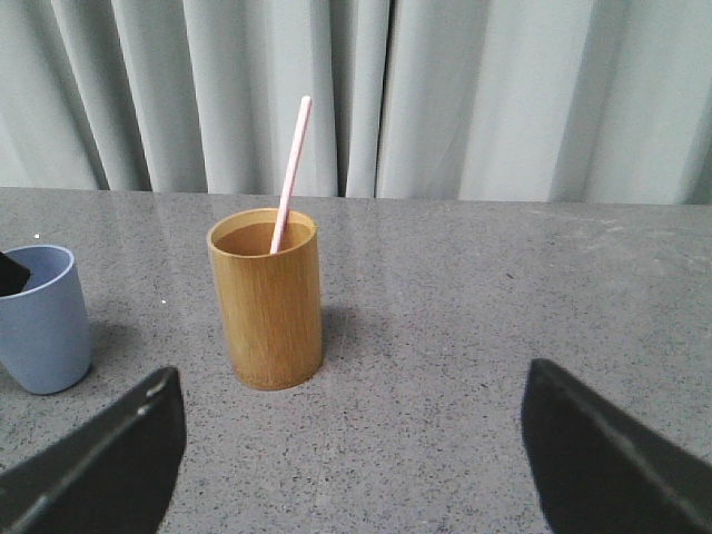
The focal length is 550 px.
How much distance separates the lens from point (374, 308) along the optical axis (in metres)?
0.544

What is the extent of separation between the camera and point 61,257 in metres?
0.444

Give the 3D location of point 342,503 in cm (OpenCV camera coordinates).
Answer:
(-0.7, 16.3, 36.1)

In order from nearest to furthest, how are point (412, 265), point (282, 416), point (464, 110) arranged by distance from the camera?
point (282, 416), point (412, 265), point (464, 110)

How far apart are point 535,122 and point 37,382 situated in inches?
24.27

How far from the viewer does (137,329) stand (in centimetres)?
52.2

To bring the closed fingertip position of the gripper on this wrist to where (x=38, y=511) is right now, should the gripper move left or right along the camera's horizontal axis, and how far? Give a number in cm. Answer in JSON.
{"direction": "left", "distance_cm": 3.9}

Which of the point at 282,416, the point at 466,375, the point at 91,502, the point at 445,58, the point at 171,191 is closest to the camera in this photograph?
the point at 91,502

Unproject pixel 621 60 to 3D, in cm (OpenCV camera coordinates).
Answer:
(33.3, -24.0, 68.5)

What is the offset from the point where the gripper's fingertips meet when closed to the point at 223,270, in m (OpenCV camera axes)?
(-0.096, -0.020, 0.276)

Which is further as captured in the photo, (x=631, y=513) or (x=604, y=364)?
(x=604, y=364)

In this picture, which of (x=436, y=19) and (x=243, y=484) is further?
(x=436, y=19)

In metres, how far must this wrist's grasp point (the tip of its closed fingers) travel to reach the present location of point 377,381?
0.349

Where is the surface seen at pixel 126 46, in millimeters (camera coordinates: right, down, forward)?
(-287, -263, 700)

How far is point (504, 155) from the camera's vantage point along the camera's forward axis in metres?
0.744

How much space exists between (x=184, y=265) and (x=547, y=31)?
1.652 ft

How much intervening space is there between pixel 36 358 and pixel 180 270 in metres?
0.205

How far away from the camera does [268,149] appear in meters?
0.782

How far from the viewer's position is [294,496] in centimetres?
36.6

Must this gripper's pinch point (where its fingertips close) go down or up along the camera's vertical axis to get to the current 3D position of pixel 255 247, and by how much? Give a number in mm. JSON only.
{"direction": "up", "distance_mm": 37}

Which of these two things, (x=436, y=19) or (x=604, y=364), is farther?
(x=436, y=19)

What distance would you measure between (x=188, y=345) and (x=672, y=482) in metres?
0.473

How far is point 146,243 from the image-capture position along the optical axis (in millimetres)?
667

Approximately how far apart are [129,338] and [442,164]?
46.4 cm

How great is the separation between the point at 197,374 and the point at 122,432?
401mm

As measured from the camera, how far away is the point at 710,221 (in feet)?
2.261

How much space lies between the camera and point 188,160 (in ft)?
2.644
